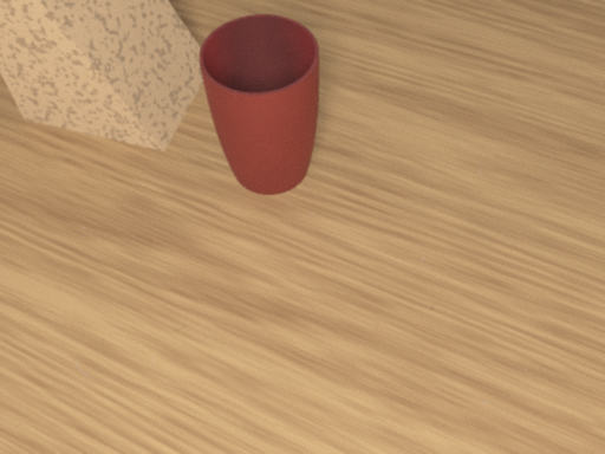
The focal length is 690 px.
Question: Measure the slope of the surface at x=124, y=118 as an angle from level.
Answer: 90°

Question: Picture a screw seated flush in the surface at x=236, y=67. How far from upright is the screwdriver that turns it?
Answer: 88°

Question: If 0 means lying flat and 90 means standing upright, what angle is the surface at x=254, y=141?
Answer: 87°

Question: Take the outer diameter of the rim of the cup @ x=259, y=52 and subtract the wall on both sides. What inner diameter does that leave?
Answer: 4.5 cm

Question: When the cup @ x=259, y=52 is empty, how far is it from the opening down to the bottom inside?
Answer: 6.3 cm

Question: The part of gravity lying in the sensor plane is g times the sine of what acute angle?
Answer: 35°

